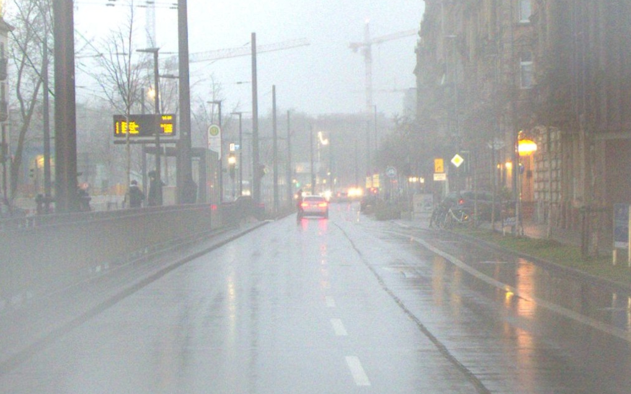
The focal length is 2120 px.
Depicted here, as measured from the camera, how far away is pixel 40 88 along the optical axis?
65.1 ft

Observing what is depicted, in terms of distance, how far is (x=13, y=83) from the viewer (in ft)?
64.8

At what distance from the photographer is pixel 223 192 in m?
66.7

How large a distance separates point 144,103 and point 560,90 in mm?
14744

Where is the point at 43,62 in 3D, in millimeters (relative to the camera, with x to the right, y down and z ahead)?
(-2539, -1250, 19748)

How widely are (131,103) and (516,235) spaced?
31.6m

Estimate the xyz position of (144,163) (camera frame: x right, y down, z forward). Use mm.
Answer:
(-3811, -732, 47408)

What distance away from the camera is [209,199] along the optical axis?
61.3m

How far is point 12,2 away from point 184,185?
3472 cm

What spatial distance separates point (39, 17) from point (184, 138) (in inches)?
1433

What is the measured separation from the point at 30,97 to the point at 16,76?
0.23m

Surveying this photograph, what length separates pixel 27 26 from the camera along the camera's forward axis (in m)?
19.7

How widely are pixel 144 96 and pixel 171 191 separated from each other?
23.2 ft

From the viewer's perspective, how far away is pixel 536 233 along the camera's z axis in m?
67.4

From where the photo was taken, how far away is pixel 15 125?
19693mm

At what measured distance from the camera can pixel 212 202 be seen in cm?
6130

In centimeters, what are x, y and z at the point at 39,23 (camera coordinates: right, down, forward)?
(-257, -161, 1977)

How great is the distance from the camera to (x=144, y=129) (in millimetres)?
47425
